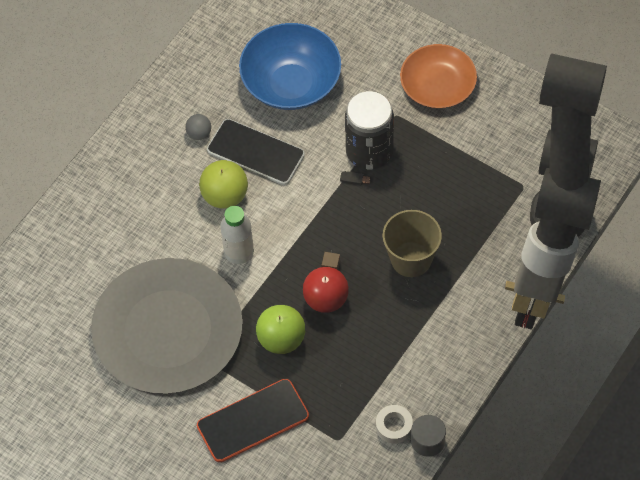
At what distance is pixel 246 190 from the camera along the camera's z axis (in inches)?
126.36

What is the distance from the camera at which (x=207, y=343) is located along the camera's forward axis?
122.53 inches

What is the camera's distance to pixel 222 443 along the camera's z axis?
3.025m

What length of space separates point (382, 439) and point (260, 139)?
567mm

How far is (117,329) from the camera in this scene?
312.4cm

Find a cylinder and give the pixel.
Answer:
(428, 435)

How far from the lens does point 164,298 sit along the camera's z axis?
3.153m

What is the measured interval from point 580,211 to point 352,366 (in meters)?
0.530

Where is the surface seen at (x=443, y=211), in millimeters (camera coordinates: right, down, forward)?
(199, -46, 3222)

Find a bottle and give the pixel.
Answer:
(237,236)

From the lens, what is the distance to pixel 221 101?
3336mm

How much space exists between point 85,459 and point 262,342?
32.2 centimetres

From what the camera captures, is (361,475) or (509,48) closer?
(361,475)

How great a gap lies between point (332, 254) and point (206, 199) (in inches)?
8.80

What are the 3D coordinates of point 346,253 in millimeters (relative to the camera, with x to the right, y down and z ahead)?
(42, 22, 3189)

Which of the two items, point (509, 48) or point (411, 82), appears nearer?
point (411, 82)

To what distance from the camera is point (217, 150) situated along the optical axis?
3279 mm

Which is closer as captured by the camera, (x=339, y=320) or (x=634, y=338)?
(x=634, y=338)

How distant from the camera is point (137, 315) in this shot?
3.139 metres
